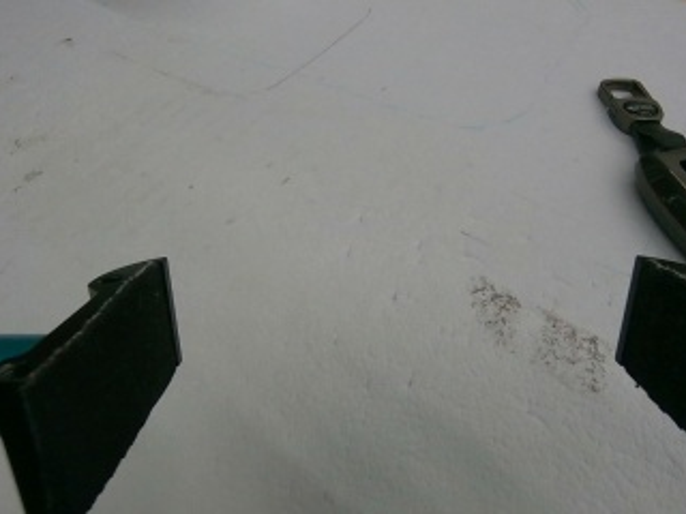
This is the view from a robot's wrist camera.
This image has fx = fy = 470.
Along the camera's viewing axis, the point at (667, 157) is 7.4 inches out.
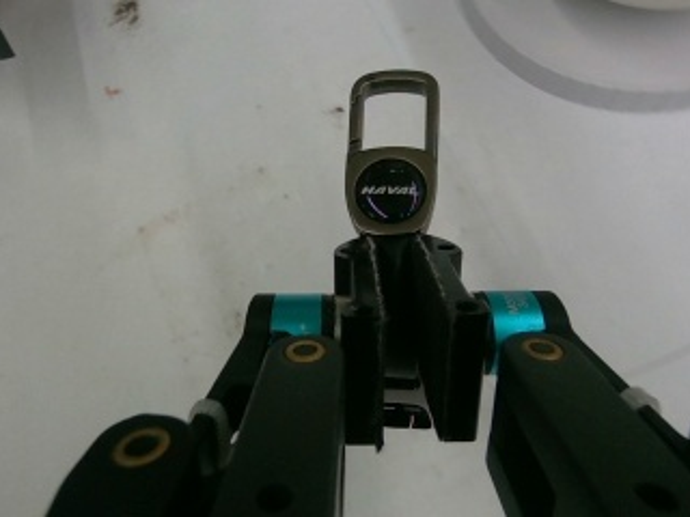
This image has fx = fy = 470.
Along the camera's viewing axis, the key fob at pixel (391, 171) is 4.7 inches out.
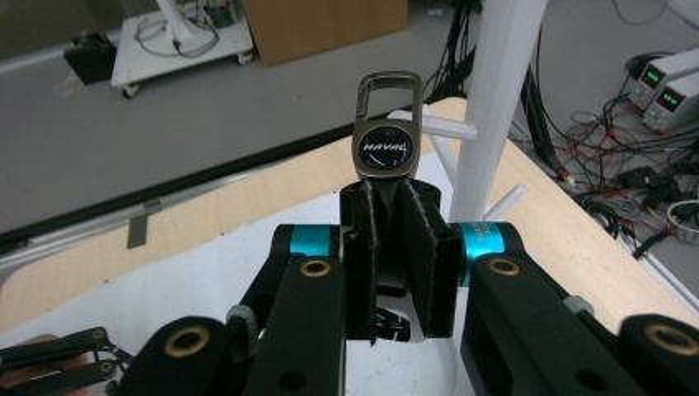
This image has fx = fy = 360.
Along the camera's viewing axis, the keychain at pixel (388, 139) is 4.8 inches out.
